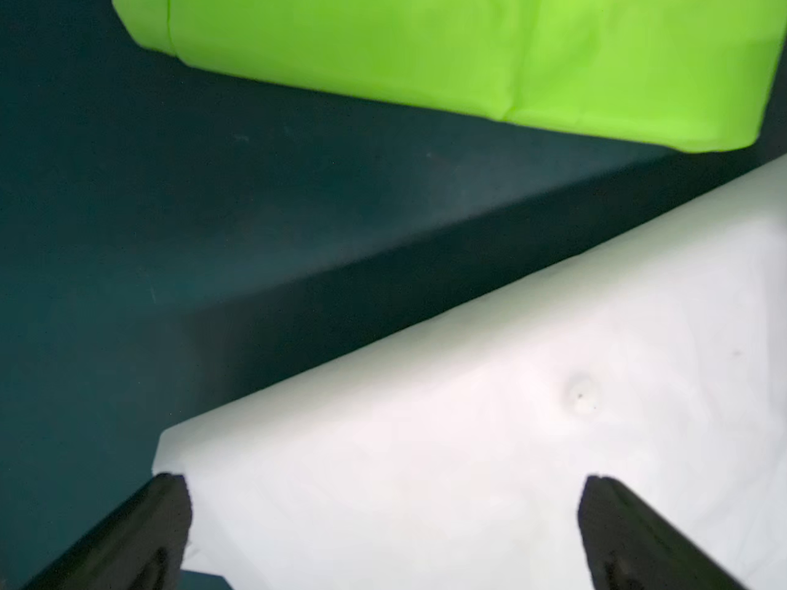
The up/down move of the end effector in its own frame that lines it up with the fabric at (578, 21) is 9.5cm up.
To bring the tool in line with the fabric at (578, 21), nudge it right.
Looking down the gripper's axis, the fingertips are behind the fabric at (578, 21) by 9.6cm.
